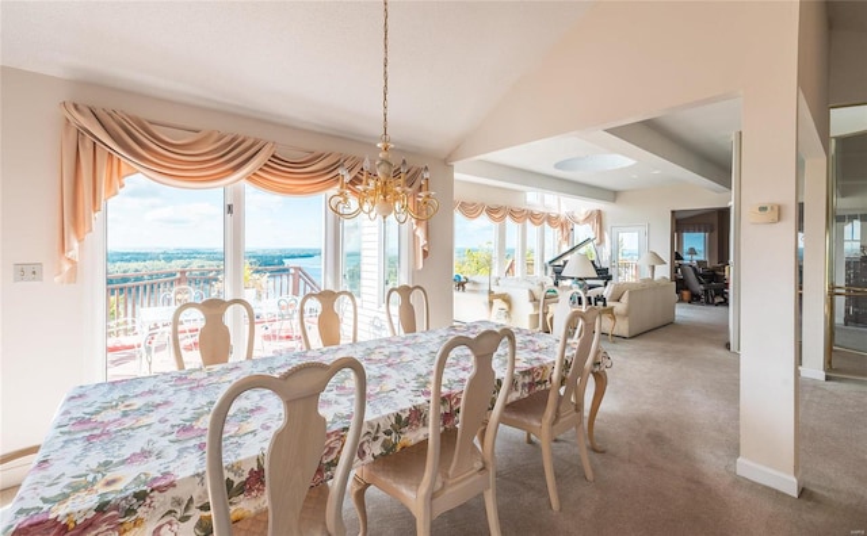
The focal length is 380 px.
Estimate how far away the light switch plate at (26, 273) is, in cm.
235.9
